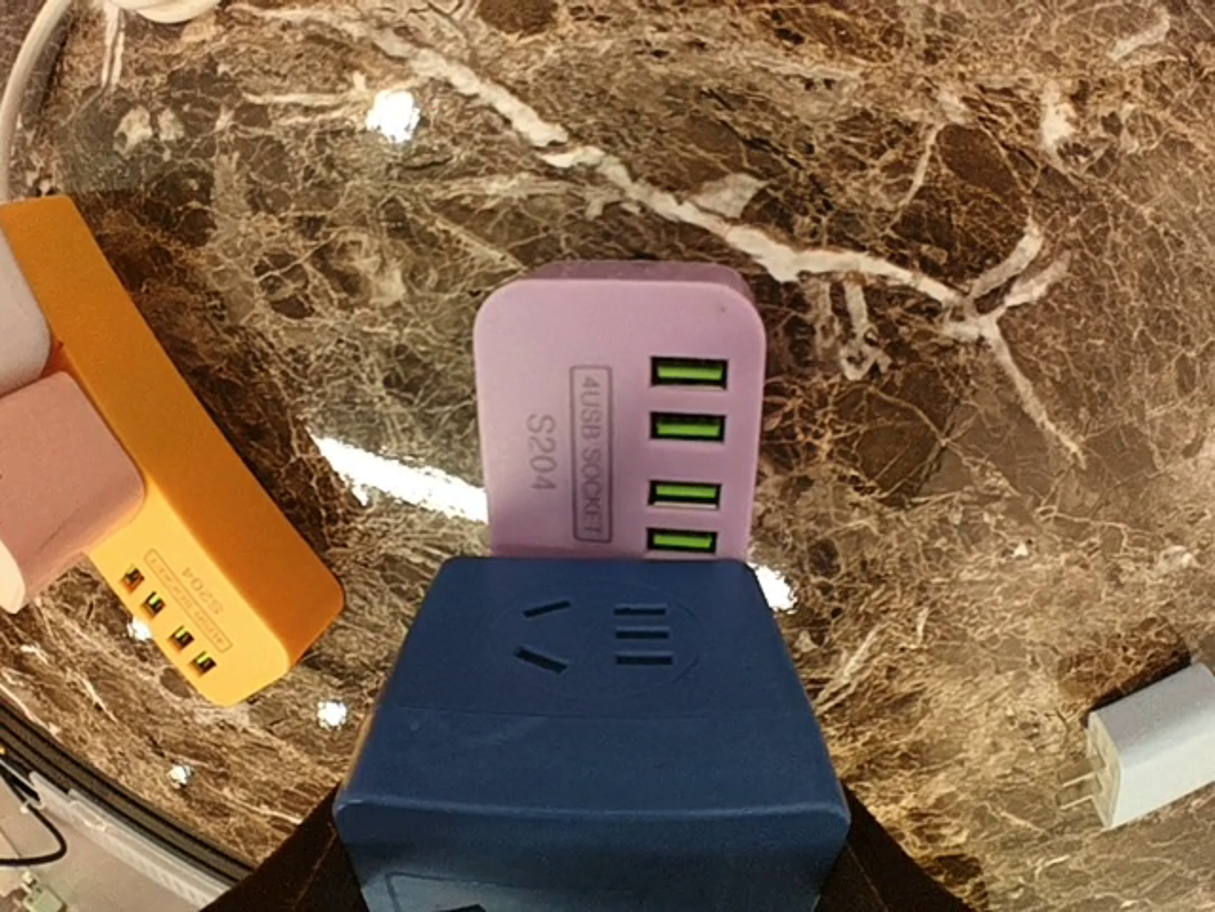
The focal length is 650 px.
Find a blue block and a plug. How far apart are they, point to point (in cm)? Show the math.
Blue block: pixel (593, 740), depth ≈ 7.3 cm
Plug: pixel (617, 369), depth ≈ 10.6 cm
Offset across the image ≈ 4.8 cm
Depth offset = 10.6 − 7.3 = 3.3 cm
Distance = √(offset across the image² + depth offset²) = √(4.8² + 3.3²) = 5.8 cm
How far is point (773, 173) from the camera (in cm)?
11.6
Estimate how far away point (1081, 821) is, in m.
0.167
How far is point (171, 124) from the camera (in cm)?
13.0
